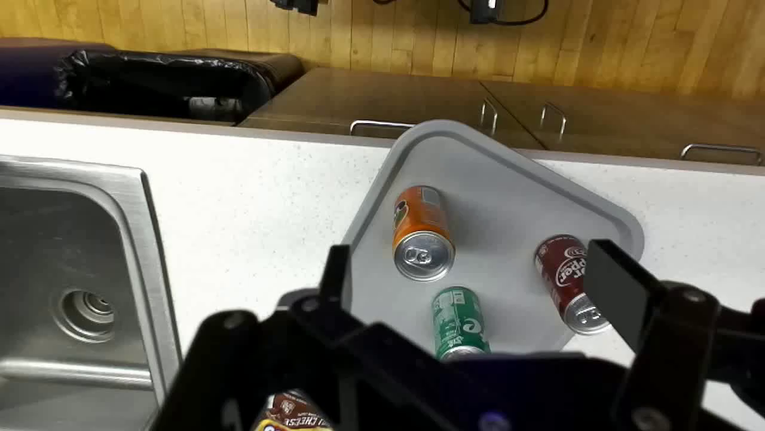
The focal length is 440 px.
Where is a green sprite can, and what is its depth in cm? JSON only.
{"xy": [458, 320], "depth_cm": 46.4}
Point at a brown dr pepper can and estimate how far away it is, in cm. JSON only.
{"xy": [559, 270], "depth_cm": 43.9}
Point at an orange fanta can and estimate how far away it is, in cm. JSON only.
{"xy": [420, 215], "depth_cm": 40.3}
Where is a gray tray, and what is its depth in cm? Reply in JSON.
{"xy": [493, 224], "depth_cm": 48.9}
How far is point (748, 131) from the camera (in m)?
0.761
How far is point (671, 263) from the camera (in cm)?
50.5
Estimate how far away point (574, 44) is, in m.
1.217
